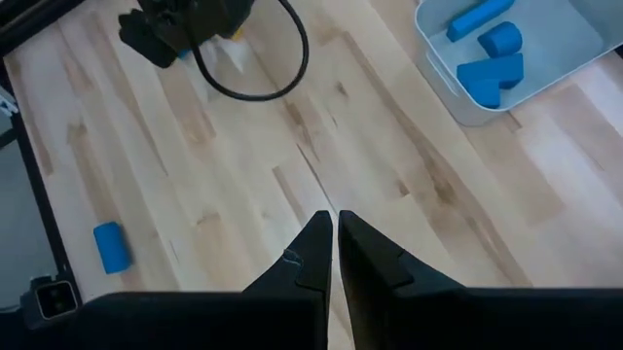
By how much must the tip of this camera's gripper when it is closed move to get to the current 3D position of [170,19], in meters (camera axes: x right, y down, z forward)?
(-0.121, -0.141, 0.140)

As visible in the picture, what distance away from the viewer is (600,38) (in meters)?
0.35

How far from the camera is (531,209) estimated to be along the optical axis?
340mm

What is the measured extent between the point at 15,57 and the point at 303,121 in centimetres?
51.2

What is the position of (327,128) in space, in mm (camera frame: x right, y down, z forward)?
(22, -56, 398)

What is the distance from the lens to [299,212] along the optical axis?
0.39 metres

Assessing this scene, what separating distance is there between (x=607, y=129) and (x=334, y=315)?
36.2 centimetres

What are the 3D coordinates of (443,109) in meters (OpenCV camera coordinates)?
(0.159, -0.076, 0.374)

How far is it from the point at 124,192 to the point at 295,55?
0.30 metres

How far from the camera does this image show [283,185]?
0.40 meters

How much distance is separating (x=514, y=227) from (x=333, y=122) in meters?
0.24

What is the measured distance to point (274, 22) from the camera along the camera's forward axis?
17.16 inches

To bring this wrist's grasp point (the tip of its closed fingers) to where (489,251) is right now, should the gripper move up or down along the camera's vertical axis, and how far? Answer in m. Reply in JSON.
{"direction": "down", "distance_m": 0.066}

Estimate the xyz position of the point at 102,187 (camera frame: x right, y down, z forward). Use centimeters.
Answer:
(-29.7, 2.0, 44.9)

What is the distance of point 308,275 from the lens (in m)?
0.06

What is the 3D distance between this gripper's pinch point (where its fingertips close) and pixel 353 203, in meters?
0.27

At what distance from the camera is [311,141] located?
1.312 feet

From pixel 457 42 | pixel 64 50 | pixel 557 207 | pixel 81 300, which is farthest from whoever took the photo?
pixel 64 50

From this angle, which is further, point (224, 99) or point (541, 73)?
point (224, 99)

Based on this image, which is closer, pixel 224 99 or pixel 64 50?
pixel 224 99

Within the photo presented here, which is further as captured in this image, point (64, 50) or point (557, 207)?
point (64, 50)

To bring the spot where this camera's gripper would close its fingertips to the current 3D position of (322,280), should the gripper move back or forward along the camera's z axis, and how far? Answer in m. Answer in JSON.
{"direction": "back", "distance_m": 0.047}

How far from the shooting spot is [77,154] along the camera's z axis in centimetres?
46.7

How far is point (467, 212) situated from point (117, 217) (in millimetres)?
453

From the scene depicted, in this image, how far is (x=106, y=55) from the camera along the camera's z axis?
19.07 inches

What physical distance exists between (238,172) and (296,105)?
115 mm

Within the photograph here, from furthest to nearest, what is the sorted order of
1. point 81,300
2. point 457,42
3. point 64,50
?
point 64,50 → point 81,300 → point 457,42
